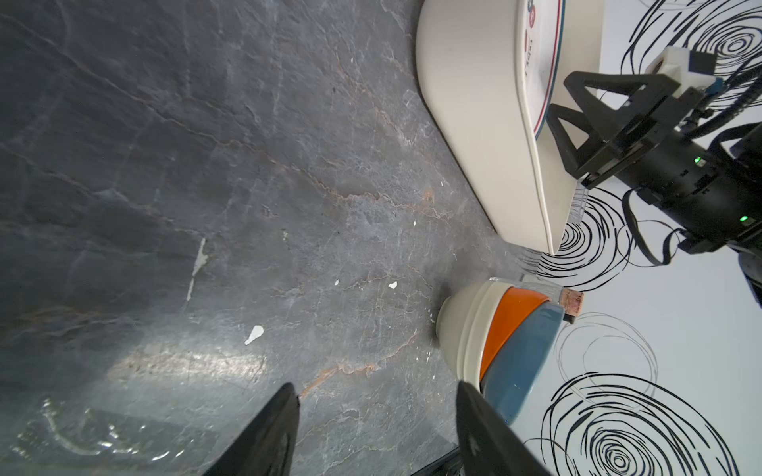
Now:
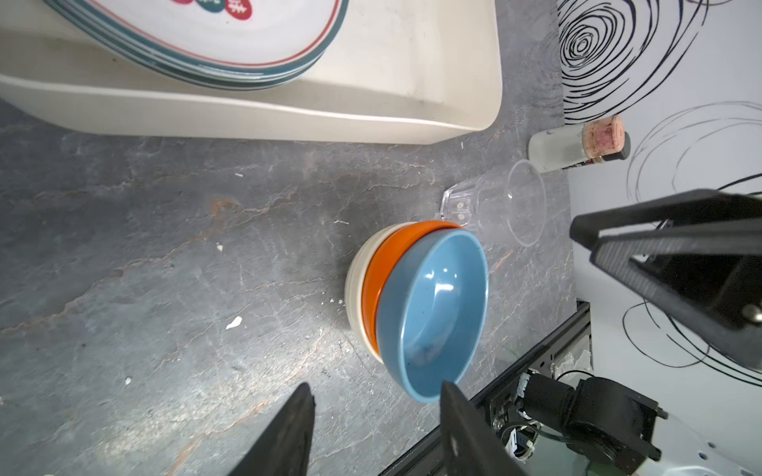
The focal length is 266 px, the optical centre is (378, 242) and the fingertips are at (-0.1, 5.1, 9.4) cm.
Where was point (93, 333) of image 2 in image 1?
[346, 228]
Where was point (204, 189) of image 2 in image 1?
[428, 178]
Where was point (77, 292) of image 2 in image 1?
[358, 191]
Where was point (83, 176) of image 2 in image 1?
[400, 120]
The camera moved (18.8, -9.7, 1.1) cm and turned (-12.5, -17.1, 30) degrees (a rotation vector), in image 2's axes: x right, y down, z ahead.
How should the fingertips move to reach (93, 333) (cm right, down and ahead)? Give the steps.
Same point in image 1: (346, 228)
Lens distortion: small
With the camera's turn undone = (346, 228) rotated by (12.5, 17.1, -30) degrees = (405, 168)
Parallax in x = 405 − 93 = 312 px
Pixels from centre = 405 − 378 = 27 px
Depth = (focal length × move right − pixels from centre × move ahead) / parallax = (266 × 18.8 − 27 × 1.1) / 312 = (5000.8 − 29.7) / 312 = 4971.1 / 312 = 15.9 cm
Right of the camera ≈ -17.1 cm
Down from the camera ≈ 5.1 cm
Offset = (right, down, depth) − fingertips = (-17.1, 5.1, 15.9) − (-0.1, 5.1, 9.4) = (-17.0, 0.0, 6.5) cm
Would the fingertips close on that exact spot? no
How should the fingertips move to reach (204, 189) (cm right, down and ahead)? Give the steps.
Same point in image 1: (428, 178)
Lens distortion: small
With the camera's turn undone = (428, 178) rotated by (12.5, 17.1, -30) degrees = (458, 62)
Parallax in x = 458 − 204 = 254 px
Pixels from centre = 458 − 378 = 80 px
Depth = (focal length × move right − pixels from centre × move ahead) / parallax = (266 × 18.8 − 80 × 1.1) / 254 = (5000.8 − 88) / 254 = 4912.8 / 254 = 19.3 cm
Right of the camera ≈ -12.6 cm
Down from the camera ≈ -3.6 cm
Offset = (right, down, depth) − fingertips = (-12.6, -3.6, 19.3) − (-0.1, 5.1, 9.4) = (-12.5, -8.7, 9.9) cm
Would the fingertips close on that exact spot? no
